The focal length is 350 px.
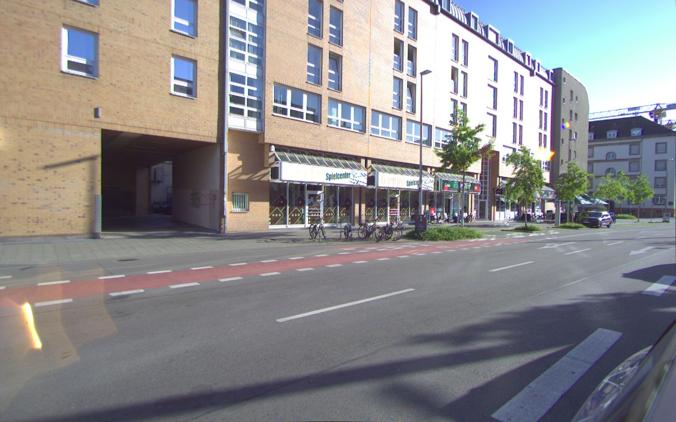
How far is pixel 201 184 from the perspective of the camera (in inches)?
763

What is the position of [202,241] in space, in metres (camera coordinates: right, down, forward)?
(-5.31, 1.35, 14.14)

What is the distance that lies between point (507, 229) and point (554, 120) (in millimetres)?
29076

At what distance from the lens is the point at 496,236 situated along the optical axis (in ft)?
67.9

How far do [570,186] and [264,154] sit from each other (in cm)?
2906

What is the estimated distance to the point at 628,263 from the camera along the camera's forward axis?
9.91 m

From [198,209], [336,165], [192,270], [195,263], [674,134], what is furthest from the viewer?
[674,134]

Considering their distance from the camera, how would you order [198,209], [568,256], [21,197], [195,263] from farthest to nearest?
[198,209] > [21,197] > [568,256] > [195,263]

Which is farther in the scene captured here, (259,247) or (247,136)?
(247,136)

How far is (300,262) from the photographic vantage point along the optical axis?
31.9ft

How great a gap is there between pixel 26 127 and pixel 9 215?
10.2 ft

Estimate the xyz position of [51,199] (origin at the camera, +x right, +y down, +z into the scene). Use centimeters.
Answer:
(-1058, -26, 1312)

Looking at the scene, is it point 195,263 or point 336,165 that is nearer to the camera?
point 195,263

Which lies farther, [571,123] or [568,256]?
[571,123]

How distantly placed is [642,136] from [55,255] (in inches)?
3548

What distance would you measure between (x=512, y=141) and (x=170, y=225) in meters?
35.2

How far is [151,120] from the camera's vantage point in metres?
15.3

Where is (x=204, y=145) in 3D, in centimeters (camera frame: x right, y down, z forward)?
(-703, -321, 1903)

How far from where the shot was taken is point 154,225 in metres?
18.9

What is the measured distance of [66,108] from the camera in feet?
43.9

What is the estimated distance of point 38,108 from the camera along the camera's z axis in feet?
42.1

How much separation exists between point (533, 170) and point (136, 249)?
2695 cm

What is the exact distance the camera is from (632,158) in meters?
68.6
